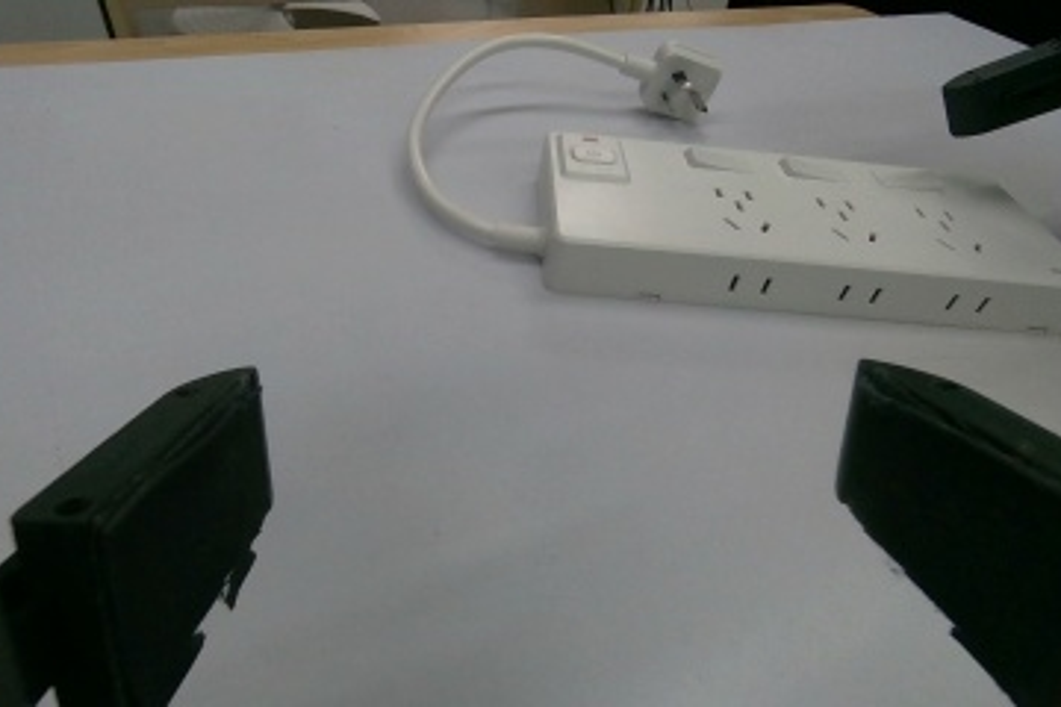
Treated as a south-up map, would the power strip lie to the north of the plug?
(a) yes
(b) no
(a) yes
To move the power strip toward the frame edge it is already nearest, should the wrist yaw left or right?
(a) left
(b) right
(a) left
